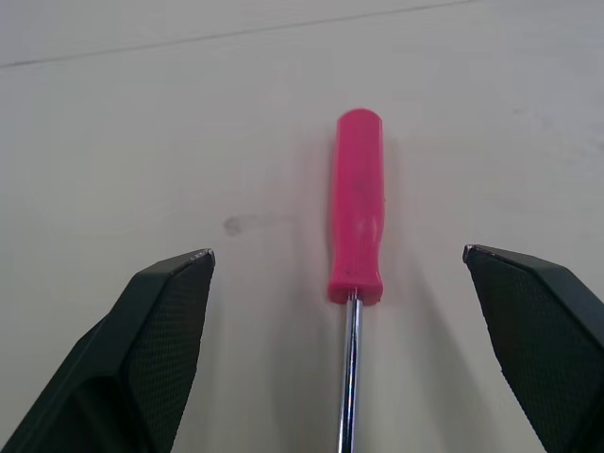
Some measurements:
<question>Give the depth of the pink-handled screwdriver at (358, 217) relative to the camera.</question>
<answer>13.6 centimetres.</answer>
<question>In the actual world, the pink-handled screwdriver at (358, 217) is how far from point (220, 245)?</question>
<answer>5.5 centimetres.</answer>
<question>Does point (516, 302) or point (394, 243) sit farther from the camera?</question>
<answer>Point (394, 243).</answer>
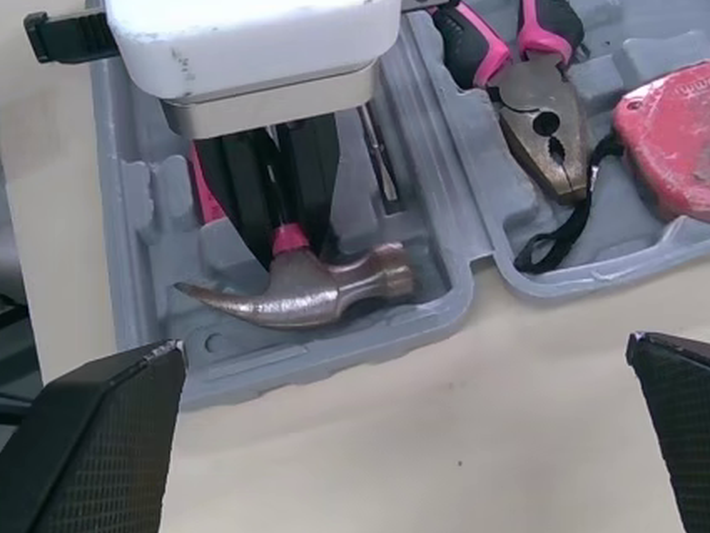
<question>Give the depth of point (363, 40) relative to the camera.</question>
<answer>10.8 centimetres.</answer>
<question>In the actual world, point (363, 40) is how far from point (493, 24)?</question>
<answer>16.9 centimetres.</answer>
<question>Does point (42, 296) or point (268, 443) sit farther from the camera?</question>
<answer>Point (42, 296).</answer>
